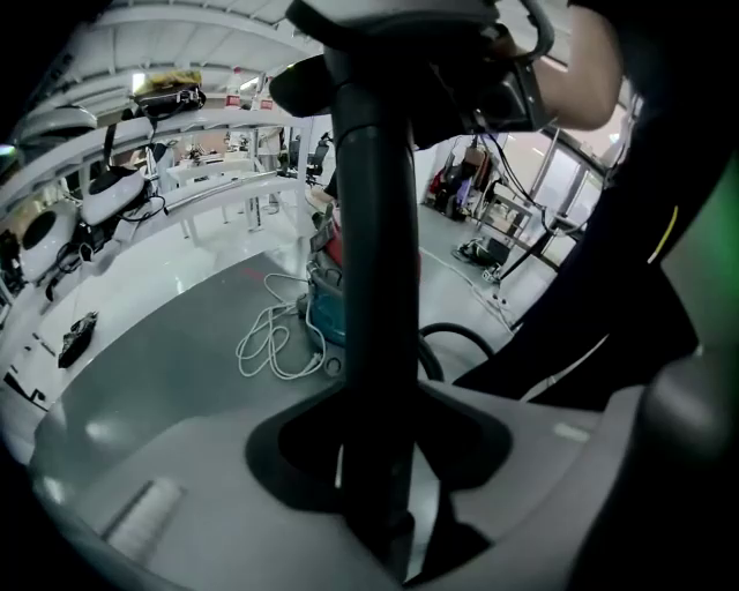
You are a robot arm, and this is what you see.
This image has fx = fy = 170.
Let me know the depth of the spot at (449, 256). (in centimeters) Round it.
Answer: 155
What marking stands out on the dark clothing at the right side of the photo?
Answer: It has a thin yellow stripe on it.
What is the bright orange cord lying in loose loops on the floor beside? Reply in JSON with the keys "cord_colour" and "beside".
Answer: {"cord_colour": "white, not bright orange", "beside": "a red and teal machine"}
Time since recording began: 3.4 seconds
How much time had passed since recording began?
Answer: 3.4 seconds had passed since recording began.
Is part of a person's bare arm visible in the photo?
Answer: Yes, part of a bare arm can be seen at the upper right.
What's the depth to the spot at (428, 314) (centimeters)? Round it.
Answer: 90
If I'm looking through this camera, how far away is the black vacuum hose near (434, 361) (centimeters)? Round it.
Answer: 39
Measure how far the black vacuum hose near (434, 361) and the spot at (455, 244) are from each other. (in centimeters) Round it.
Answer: 185
